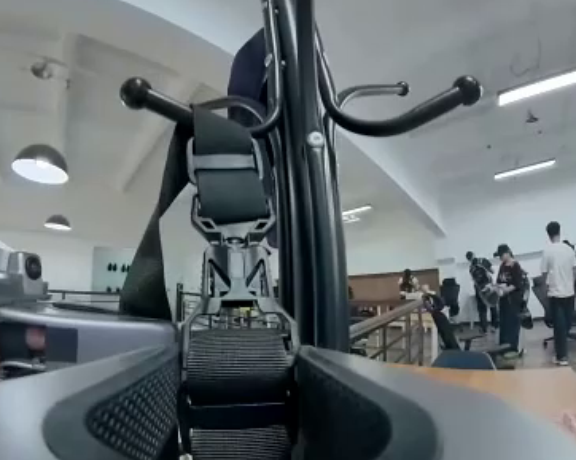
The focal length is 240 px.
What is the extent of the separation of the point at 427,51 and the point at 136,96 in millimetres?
3049

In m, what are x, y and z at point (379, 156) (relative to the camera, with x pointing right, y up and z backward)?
(0.781, 0.611, -1.988)

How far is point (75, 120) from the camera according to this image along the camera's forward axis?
7.506 feet

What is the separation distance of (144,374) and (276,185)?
14.2 centimetres

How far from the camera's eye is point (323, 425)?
7.4cm

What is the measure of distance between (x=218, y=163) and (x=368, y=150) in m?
1.87

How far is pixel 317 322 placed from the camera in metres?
0.15

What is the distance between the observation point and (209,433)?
7.7cm

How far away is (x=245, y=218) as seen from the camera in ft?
0.39

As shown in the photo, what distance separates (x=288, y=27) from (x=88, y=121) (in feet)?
12.03

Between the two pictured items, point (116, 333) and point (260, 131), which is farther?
point (260, 131)

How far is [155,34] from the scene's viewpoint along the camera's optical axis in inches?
25.99

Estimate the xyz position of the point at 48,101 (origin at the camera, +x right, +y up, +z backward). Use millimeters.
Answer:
(-2756, 1606, -1796)

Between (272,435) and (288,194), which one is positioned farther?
(288,194)

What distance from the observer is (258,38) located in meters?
0.23

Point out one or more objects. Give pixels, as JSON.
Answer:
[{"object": "buckle", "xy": [239, 266]}]

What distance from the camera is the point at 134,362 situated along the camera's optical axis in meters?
0.06

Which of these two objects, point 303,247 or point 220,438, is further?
point 303,247
